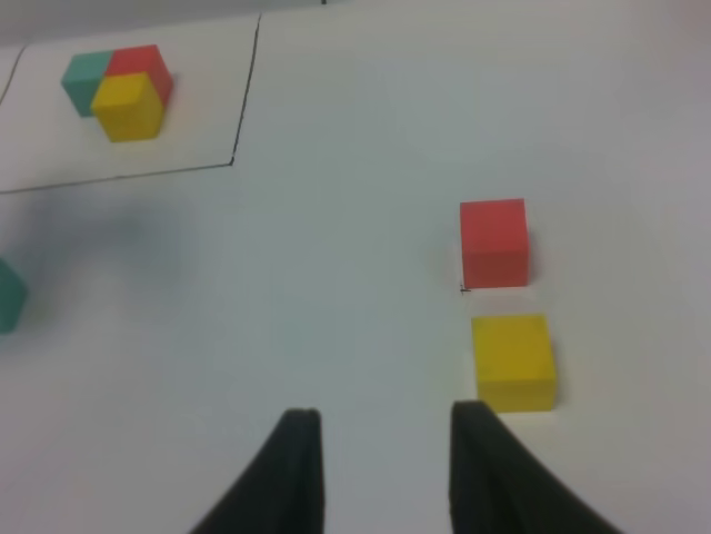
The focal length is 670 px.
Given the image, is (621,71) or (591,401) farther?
(621,71)

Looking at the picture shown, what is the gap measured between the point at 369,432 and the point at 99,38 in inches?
21.22

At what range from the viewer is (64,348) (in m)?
0.46

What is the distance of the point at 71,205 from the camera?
0.55m

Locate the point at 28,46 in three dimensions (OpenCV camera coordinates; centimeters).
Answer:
(-34.8, -23.4, 72.1)

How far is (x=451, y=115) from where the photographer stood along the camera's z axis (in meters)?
0.55

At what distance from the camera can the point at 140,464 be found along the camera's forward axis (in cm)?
39.5

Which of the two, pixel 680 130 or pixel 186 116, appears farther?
pixel 186 116

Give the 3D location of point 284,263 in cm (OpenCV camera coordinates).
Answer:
(-5.1, -0.3, 47.5)

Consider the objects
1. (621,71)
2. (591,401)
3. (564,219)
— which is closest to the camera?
(591,401)

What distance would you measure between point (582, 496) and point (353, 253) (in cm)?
21.3

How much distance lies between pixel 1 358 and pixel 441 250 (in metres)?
0.31

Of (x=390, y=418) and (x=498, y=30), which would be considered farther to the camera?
(x=498, y=30)

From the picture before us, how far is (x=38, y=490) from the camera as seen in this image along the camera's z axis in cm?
39.5

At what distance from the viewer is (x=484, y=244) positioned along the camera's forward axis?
1.339 ft

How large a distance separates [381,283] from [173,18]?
0.42m

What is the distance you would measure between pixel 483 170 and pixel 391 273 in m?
0.11

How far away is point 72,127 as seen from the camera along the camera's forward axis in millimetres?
616

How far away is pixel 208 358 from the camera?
0.43 metres

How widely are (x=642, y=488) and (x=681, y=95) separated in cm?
31.7

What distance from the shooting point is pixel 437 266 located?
453 mm

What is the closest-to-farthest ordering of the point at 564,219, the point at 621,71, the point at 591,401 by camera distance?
the point at 591,401 < the point at 564,219 < the point at 621,71

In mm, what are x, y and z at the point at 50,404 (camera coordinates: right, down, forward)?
(-194, 86, 431)
